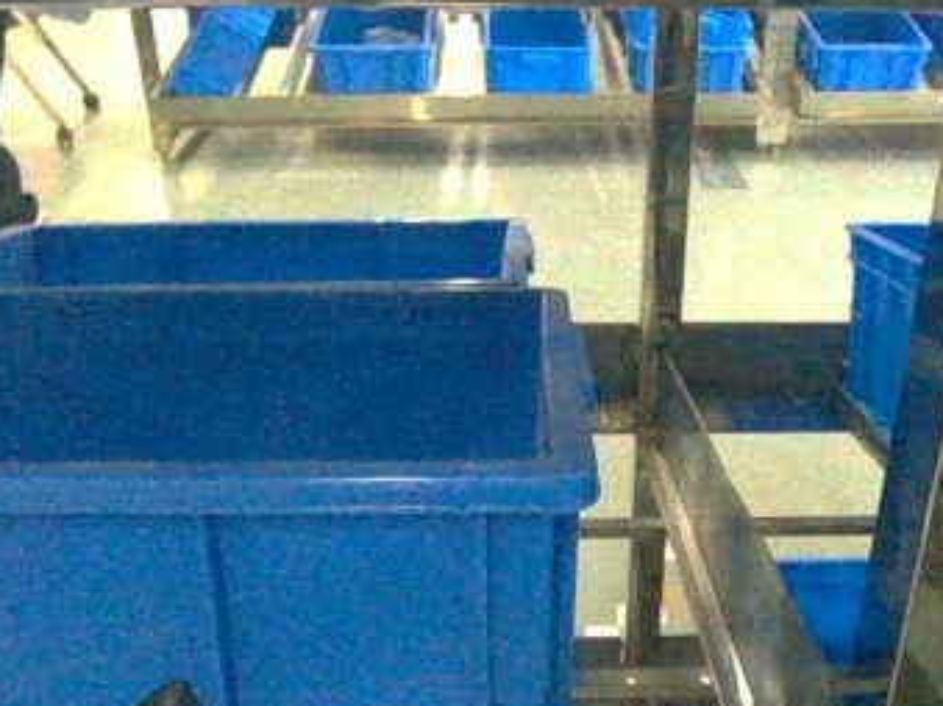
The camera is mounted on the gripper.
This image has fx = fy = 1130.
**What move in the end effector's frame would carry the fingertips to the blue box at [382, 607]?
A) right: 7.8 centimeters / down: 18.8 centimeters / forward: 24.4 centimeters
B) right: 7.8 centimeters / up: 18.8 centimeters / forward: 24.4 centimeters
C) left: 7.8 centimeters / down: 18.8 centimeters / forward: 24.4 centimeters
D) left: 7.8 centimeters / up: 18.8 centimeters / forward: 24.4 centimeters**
C)

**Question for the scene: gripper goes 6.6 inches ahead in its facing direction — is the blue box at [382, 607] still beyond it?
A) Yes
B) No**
A)

